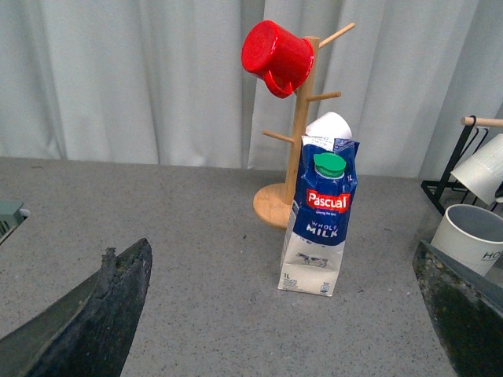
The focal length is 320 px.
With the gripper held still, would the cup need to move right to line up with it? no
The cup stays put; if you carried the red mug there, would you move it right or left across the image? right
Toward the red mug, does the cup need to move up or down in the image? up
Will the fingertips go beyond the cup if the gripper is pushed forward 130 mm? no
